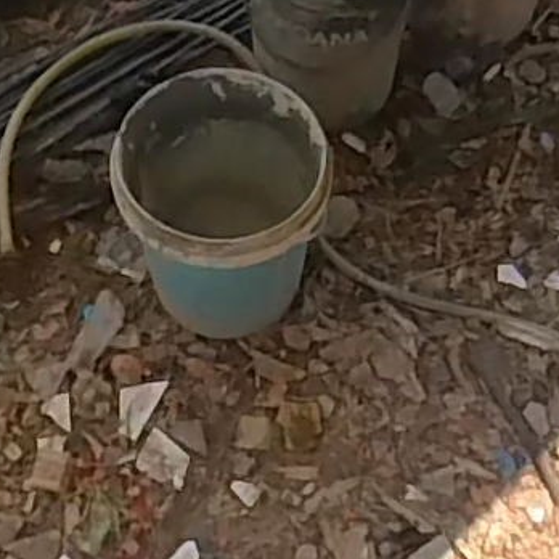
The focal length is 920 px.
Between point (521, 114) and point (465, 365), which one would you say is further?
point (521, 114)

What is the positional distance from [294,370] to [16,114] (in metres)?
0.75

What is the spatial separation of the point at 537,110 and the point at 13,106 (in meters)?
1.03

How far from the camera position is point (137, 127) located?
146.0 centimetres

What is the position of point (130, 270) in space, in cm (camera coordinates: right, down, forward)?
(-27.6, -1.5, 172.7)

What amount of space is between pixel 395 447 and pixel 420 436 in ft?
0.15

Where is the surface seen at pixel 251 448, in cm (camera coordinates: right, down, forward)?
(-4.7, 28.7, 155.3)

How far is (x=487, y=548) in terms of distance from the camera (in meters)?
1.48

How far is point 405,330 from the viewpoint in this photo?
1623 millimetres

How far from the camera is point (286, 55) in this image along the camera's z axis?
1.71 metres

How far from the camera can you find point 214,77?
56.87 inches

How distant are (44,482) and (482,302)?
827mm

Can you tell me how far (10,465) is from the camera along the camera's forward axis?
1.56 m

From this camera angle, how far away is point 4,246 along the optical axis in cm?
168.6

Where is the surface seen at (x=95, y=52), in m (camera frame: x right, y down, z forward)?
(-0.362, -0.447, 1.844)

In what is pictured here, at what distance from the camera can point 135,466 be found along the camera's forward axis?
155.7 centimetres

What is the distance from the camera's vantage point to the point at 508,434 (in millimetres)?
1560

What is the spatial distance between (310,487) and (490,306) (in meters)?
0.47

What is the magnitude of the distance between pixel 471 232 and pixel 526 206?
124 millimetres
